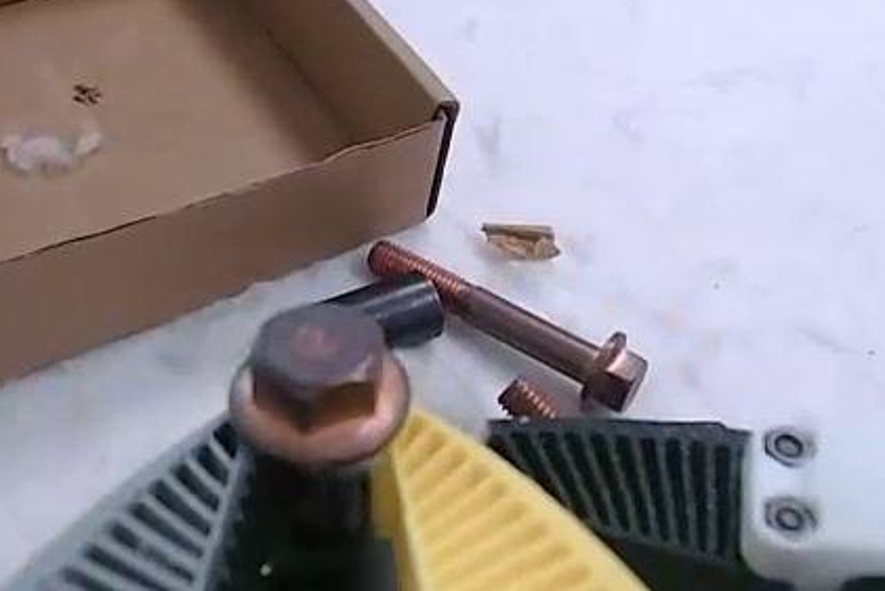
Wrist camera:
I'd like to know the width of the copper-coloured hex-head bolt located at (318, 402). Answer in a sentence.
A grasp on the copper-coloured hex-head bolt located at (318, 402) requires a jaw opening of about 2.0 cm.
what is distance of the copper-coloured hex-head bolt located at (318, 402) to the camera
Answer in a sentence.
From the viewpoint of this photo, the copper-coloured hex-head bolt located at (318, 402) is 10.9 cm away.
